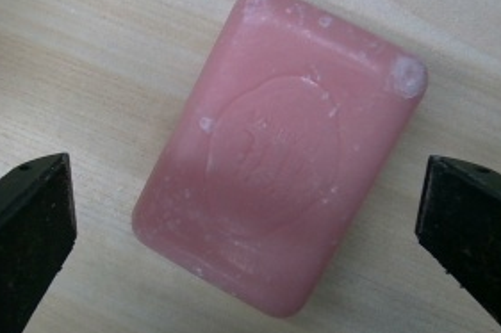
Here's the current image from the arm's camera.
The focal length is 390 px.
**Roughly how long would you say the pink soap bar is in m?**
0.07 m

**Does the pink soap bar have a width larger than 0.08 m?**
no

